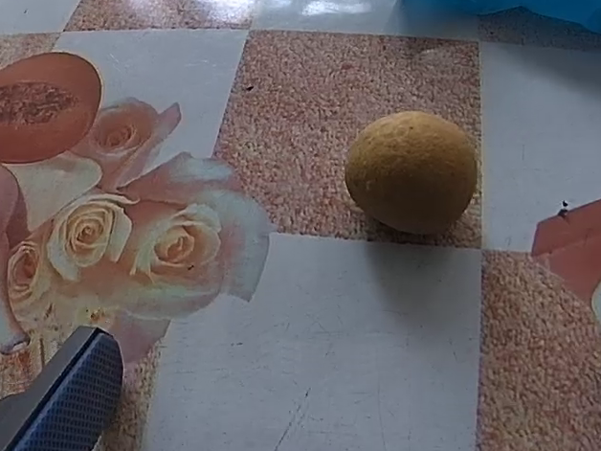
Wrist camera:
(1) Suppose you trimmed away the left half of the picture. Would most of the yellowish fruit at x=410, y=173 remain?
Solution: Yes
(2) To drop the yellowish fruit at x=410, y=173 out of the shot soonest, which way should the camera pan, left or right?
Solution: Left
